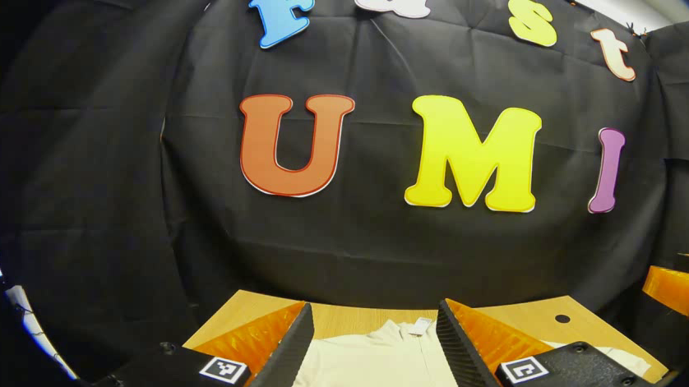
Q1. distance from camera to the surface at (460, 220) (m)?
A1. That's 0.579 m.

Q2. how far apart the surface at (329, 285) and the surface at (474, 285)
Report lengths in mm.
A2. Roughly 390 mm.

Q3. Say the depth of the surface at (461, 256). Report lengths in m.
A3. Around 0.591 m.

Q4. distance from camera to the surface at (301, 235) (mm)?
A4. About 649 mm.

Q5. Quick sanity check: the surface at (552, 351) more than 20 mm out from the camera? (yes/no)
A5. yes

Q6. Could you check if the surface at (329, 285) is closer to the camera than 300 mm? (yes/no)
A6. no

